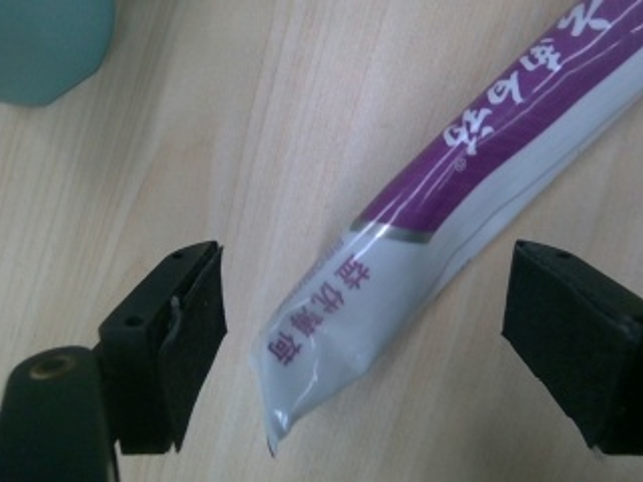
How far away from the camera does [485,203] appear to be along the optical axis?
0.402 feet

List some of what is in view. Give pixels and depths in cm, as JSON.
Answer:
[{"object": "toothpaste tube", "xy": [457, 211], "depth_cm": 12.0}]

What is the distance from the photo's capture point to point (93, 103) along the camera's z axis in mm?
172

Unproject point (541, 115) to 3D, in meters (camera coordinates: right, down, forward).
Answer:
(0.057, -0.033, 0.113)

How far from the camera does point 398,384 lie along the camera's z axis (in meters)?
0.148

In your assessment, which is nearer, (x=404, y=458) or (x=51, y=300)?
(x=404, y=458)

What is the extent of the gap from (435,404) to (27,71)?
0.595ft

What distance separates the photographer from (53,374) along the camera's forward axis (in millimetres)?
63

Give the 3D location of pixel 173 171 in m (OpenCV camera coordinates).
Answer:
(-0.056, -0.026, 0.165)

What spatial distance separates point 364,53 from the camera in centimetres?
15.0

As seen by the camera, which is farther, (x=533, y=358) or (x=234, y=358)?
(x=234, y=358)

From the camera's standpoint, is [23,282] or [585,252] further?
[23,282]

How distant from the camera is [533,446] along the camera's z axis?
13.8 cm

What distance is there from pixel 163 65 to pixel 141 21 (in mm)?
20

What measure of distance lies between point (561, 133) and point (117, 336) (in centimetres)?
11.6

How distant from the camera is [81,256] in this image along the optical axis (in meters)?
0.173

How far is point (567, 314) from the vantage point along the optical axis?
77mm

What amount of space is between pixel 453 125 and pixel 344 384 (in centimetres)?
7.9
